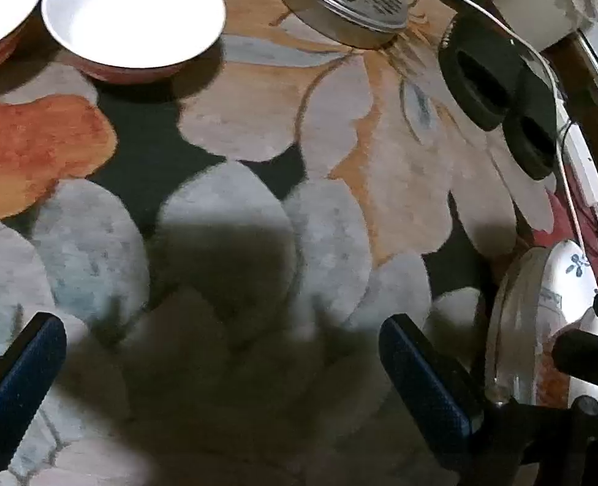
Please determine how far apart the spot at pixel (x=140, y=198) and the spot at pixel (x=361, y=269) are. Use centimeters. 14.3 cm.
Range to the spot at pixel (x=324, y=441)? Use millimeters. 203 mm.
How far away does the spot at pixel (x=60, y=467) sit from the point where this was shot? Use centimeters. 13.6 cm.
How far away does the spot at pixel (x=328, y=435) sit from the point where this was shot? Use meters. 0.205 m.
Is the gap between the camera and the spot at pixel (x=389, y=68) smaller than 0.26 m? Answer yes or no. No.
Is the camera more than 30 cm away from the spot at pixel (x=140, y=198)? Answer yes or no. No.
